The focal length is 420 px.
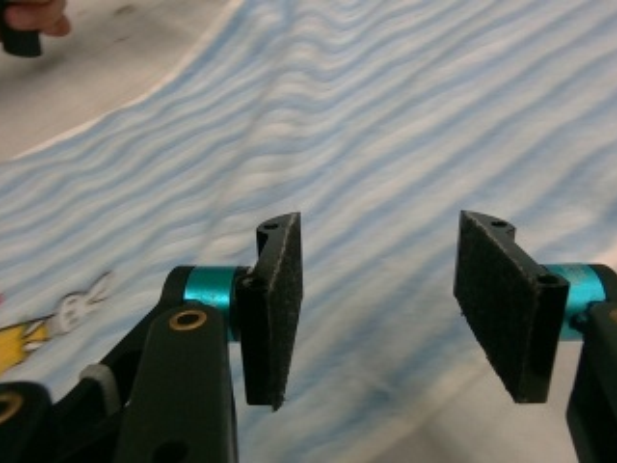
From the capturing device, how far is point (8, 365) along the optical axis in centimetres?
16.8

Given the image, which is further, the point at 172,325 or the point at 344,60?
the point at 344,60

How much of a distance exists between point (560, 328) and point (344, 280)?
0.286ft

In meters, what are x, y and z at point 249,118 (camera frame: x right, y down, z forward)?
(-0.030, -0.059, 0.222)

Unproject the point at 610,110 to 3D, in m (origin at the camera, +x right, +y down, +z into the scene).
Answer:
(0.123, -0.049, 0.162)

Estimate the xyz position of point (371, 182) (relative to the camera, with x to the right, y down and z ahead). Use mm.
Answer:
(26, -20, 173)

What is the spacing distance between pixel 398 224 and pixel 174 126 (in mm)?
145

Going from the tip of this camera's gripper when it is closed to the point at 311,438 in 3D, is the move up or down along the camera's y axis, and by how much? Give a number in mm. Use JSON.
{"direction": "down", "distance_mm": 54}

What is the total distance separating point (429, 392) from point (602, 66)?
165 mm

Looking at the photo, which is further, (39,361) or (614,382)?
(39,361)

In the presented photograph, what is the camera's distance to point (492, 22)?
0.218 m

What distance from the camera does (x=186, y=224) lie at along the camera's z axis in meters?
0.188

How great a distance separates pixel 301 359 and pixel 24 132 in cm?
25.2

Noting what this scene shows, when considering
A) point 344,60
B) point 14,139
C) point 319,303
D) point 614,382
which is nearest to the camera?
point 614,382

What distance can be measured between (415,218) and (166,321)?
0.109 metres

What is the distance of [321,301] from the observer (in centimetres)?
14.6

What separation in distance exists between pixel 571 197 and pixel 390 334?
8.2 centimetres

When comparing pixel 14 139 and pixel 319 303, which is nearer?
pixel 319 303

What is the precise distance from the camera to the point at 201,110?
0.239 m

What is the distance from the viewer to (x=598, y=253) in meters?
0.129

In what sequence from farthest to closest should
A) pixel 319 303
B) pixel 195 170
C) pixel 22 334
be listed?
pixel 195 170 → pixel 22 334 → pixel 319 303

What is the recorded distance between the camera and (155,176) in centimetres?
21.5

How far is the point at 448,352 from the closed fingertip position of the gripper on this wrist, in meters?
0.042

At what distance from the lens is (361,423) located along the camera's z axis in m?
0.120

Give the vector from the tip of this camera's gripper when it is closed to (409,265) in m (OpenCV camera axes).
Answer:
(0.019, 0.005, 0.034)

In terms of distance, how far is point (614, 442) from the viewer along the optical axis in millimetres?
58

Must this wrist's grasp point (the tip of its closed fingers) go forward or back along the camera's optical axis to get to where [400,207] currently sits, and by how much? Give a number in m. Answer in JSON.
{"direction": "forward", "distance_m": 0.049}
